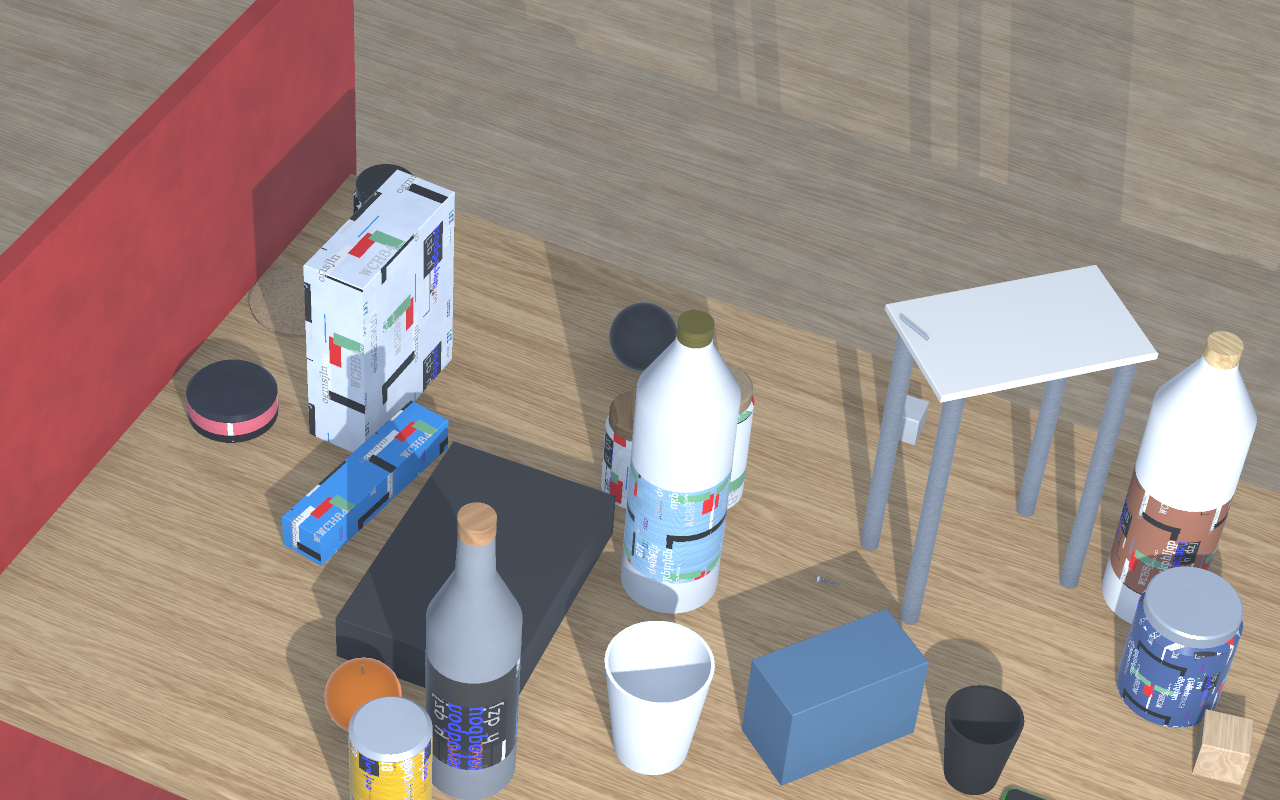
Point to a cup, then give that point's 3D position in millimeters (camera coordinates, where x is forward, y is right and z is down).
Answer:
(658, 677), at (2171, 16, 234)

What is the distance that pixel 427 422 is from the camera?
2.388m

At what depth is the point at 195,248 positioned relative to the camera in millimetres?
2416

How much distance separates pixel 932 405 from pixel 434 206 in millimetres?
530

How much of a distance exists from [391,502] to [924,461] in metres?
0.507

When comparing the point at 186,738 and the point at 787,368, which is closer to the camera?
the point at 186,738

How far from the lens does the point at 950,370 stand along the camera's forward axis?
83.08 inches

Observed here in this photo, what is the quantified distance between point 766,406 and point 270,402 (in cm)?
47.5

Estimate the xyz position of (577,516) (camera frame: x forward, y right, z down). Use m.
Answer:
(2.296, -0.056, 0.104)

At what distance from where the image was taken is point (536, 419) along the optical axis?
8.052ft

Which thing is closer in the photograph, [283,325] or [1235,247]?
[283,325]

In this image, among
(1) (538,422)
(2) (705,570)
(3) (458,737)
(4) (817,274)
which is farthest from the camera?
(4) (817,274)

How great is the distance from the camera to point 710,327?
2.100 m

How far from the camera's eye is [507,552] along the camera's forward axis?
2.259 m

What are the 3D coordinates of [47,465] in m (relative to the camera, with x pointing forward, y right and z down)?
(2.285, -0.527, 0.058)

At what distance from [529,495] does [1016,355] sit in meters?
0.466

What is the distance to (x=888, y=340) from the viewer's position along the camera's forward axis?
353.2cm

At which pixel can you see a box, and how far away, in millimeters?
(530, 558), 2256 millimeters

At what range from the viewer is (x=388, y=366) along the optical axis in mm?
2371
